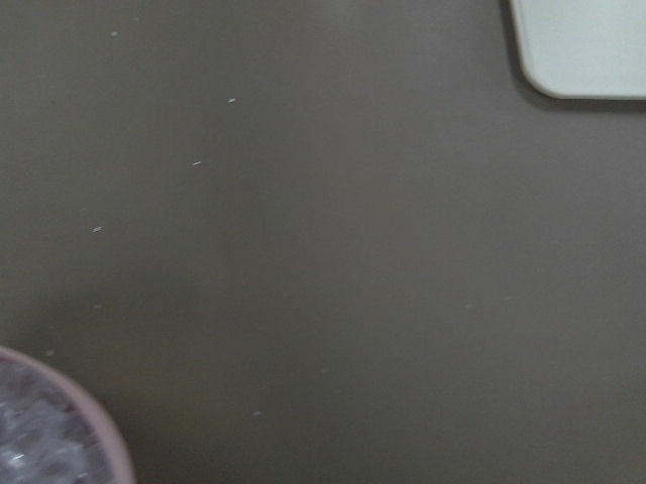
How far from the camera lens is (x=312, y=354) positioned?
352 mm

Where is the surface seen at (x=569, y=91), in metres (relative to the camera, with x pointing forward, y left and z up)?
(0.411, -0.216, 0.135)

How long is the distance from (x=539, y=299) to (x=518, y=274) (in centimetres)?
2.5

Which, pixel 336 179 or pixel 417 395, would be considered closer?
pixel 417 395

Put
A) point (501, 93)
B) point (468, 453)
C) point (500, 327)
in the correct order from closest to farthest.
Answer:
1. point (468, 453)
2. point (500, 327)
3. point (501, 93)

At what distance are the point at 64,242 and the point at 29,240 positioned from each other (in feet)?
0.086

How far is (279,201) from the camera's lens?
1.239 ft

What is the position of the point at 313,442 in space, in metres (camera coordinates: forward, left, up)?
(0.338, 0.007, -0.142)

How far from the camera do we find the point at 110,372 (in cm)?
34.2

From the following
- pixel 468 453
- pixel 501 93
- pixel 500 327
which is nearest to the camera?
pixel 468 453

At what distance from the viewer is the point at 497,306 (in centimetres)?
36.7

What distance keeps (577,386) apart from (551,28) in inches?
12.31

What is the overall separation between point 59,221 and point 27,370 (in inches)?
5.33

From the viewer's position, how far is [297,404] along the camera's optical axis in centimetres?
34.3

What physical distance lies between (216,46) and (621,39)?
366 mm

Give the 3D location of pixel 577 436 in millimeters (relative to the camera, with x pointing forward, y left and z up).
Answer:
(347, -189, -142)

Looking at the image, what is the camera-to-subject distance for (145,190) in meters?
0.374

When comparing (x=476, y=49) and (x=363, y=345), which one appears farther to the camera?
(x=476, y=49)

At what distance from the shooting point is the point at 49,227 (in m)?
0.364

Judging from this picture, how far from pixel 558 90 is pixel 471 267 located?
0.181 m

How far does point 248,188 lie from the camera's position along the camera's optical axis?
37.9cm

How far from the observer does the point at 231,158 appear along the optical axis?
38.4cm

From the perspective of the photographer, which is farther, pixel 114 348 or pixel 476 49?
pixel 476 49
